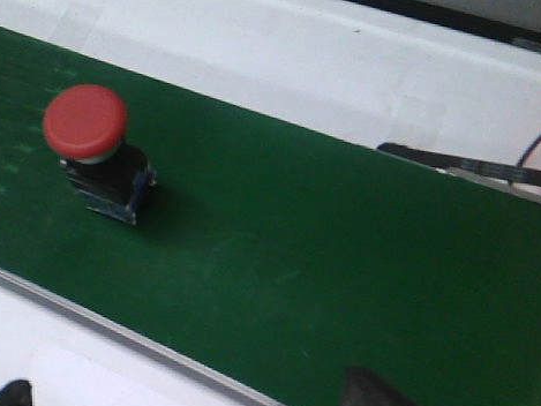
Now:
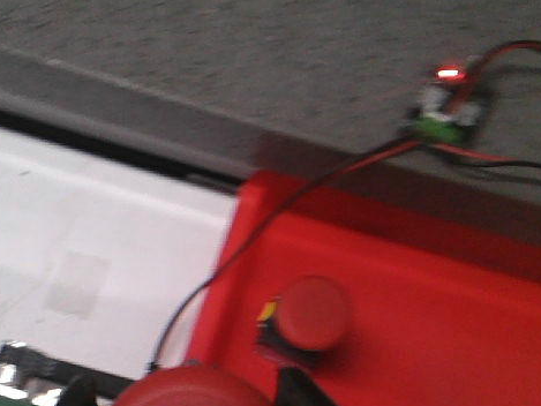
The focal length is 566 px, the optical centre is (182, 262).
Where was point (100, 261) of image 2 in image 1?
[436, 106]
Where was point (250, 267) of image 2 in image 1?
out of view
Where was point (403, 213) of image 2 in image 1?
out of view
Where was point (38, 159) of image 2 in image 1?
[370, 21]
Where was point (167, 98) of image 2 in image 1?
out of view
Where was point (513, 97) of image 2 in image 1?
out of view
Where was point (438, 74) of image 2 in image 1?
out of view
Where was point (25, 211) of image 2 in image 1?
[361, 63]
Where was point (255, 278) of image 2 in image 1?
out of view
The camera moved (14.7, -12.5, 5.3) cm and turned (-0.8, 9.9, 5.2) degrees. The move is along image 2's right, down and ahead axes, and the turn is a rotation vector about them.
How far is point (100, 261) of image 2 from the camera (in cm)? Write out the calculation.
In image 1: (436, 106)
Lens distortion: small
Without the rotation = (436, 106) rotated by (0.8, -9.9, -5.2) degrees = (312, 90)
Shift in x = 312 - 100 = 212 px
Pixels from centre = 312 - 182 = 130 px
Depth = (focal length × move right - pixels from centre × move ahead) / shift = (566 × 14.7 - 130 × 5.3) / 212 = (8320.2 - 689) / 212 = 7631.2 / 212 = 36.0 cm
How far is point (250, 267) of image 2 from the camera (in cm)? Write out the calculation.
In image 1: out of view, so can't triangulate
Estimated depth ≈ 35.9 cm
